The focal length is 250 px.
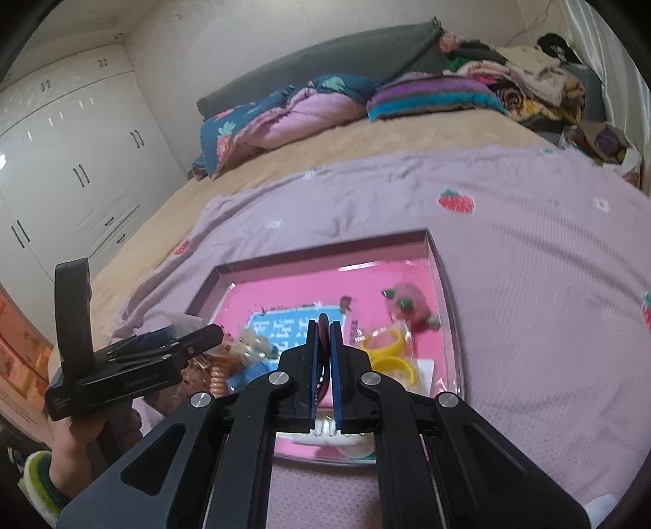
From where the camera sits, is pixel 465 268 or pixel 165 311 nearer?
pixel 465 268

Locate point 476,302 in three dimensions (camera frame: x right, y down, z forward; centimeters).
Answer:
(14.5, 3.4, 20.4)

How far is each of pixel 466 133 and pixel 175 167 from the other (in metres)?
2.85

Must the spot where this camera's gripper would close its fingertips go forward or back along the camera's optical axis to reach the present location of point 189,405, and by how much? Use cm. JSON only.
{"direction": "back", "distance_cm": 7.3}

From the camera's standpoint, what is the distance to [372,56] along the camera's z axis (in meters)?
1.31

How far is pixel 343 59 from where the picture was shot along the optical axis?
4.503ft

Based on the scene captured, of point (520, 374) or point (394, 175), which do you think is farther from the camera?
point (394, 175)

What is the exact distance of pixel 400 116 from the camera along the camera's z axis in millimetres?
894

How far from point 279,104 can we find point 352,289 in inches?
47.33

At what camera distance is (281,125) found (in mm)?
1074

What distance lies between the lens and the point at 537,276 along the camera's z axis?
18.9 cm

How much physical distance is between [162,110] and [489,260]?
310.4cm

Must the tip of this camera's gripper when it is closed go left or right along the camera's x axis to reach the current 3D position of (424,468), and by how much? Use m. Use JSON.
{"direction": "right", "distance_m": 0.021}

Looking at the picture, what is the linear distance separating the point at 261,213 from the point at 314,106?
86.4 cm

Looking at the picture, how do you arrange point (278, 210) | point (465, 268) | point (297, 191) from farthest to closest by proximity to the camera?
point (297, 191) → point (278, 210) → point (465, 268)

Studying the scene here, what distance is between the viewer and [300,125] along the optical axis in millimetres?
1072

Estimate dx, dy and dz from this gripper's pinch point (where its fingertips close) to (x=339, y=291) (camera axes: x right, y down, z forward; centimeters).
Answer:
(1.8, -0.9, 15.4)

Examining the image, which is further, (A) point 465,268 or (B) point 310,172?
(B) point 310,172

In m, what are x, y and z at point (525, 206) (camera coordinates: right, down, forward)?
(0.288, -0.087, 0.262)

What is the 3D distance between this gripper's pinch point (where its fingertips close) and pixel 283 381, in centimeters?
5.7

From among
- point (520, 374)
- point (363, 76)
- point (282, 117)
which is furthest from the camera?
point (363, 76)

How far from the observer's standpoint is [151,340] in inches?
8.27

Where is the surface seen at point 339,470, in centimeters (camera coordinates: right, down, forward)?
(1.2, 15.2, 14.1)

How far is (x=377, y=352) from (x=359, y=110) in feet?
3.95

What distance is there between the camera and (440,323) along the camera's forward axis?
0.21 metres

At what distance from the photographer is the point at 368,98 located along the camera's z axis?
1000 millimetres
